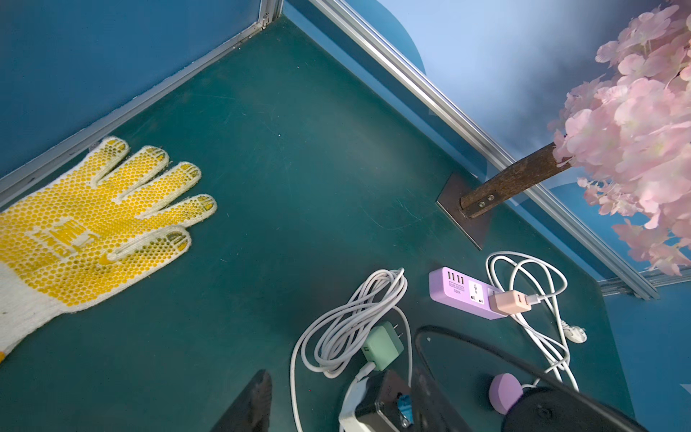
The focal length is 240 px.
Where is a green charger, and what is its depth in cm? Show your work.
Location: (384, 346)
Edges: (366, 359), (396, 333)
Size in the image = √((396 − 366)² + (359 − 333)²) = 40 px
True size ≈ 4.8 cm
Distance = focal length × true size ÷ size in the image = 240 × 4.8 ÷ 40 = 28.8 cm
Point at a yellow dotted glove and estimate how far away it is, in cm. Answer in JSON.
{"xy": [85, 231], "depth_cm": 22.9}
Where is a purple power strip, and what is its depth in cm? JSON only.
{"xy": [463, 292], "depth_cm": 39.3}
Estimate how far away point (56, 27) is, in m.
0.220
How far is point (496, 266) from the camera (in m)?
0.511
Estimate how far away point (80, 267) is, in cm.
21.1
